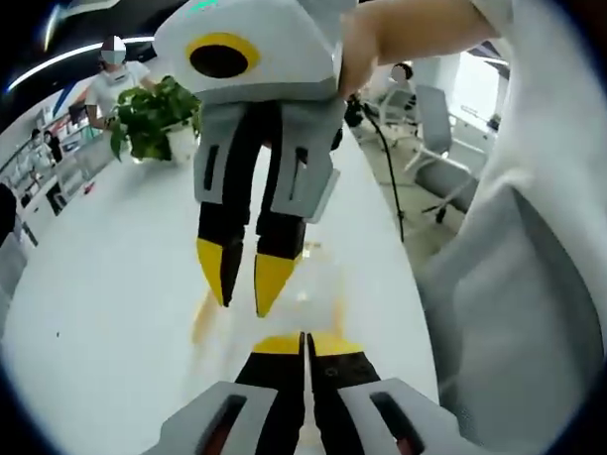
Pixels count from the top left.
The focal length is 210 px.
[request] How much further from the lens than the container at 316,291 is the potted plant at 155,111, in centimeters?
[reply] 12 centimetres
